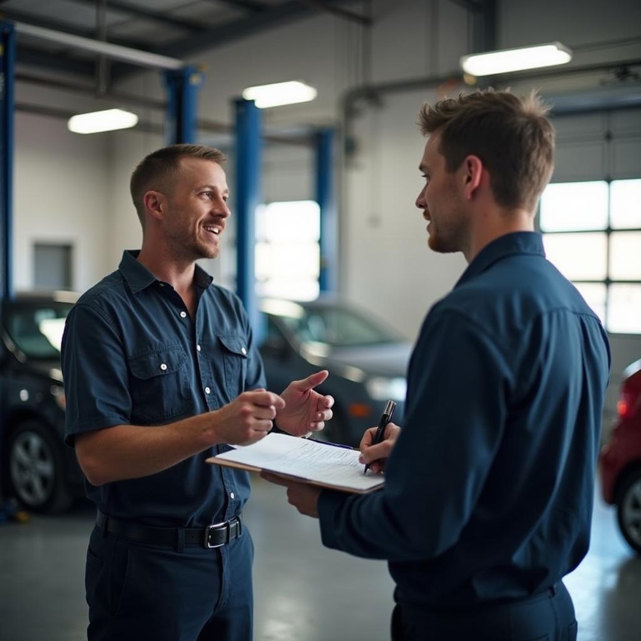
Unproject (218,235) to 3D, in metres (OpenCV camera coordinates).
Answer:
(-0.29, -0.24, 2.33)

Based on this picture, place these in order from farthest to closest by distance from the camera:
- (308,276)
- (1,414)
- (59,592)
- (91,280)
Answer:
(91,280), (308,276), (1,414), (59,592)

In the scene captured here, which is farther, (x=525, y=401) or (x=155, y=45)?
(x=155, y=45)

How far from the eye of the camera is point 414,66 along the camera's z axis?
10.3 metres

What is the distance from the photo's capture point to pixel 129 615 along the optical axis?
6.63 feet

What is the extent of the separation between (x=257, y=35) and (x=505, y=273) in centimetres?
1140

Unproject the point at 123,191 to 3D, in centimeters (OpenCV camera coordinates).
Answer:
(-365, -239, 1509)

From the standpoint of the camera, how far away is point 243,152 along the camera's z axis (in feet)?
26.1

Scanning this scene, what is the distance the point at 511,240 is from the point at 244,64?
11494 millimetres

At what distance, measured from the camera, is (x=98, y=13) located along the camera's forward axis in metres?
9.23

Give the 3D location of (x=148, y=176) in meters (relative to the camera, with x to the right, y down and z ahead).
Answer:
(-0.49, -0.41, 2.30)

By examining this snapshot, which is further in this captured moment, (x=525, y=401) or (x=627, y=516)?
(x=627, y=516)

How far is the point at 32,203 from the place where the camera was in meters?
14.1

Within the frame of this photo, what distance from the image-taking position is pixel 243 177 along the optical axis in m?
7.94

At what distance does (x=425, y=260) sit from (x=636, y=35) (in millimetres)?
3485

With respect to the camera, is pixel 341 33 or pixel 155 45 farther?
pixel 155 45

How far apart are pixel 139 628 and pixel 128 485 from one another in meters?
0.35

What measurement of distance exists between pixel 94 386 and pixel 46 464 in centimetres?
402

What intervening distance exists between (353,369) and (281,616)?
3.08 metres

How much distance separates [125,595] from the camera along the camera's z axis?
6.63ft

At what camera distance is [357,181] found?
10961 millimetres

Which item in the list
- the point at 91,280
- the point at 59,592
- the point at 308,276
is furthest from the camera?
the point at 91,280

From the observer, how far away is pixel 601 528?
5652 millimetres
